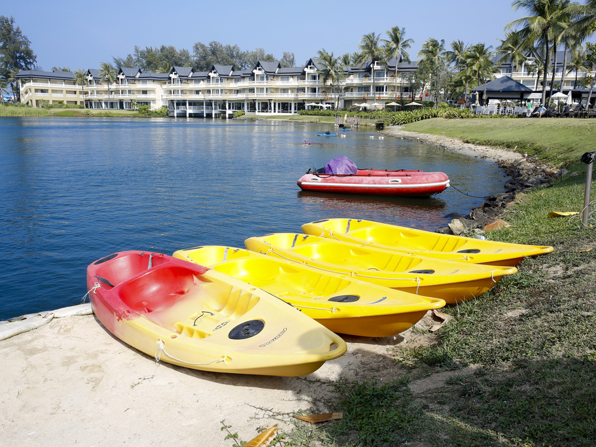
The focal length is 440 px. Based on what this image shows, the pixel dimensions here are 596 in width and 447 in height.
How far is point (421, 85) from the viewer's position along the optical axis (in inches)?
2885

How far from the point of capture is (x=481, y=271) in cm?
726

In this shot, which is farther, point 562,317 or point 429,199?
point 429,199

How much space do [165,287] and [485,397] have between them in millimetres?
5450

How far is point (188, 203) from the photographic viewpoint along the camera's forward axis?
18.8m

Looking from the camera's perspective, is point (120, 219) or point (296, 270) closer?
point (296, 270)

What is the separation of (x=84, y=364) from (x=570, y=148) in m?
24.4

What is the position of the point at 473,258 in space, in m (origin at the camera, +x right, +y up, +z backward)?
(3.27, -0.65, -8.25)

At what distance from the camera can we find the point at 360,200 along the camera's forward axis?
20.0 meters

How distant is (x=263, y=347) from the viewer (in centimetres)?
560

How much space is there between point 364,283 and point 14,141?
4432 cm

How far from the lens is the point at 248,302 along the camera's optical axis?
6.93 meters

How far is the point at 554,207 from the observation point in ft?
38.4

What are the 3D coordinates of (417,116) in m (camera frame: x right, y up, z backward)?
(16.42, 14.70, -61.07)

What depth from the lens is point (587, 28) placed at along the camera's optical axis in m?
33.2

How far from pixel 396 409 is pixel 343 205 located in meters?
14.7

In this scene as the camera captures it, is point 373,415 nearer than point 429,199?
Yes

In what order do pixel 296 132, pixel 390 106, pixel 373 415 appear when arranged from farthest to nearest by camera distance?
pixel 390 106 > pixel 296 132 > pixel 373 415

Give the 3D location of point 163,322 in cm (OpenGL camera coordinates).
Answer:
(-211, -155, -702)

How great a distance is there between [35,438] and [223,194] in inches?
654

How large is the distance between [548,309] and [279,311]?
12.1 feet

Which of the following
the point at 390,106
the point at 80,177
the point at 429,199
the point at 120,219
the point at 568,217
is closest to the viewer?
the point at 568,217

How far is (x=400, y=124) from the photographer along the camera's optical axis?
6365 cm
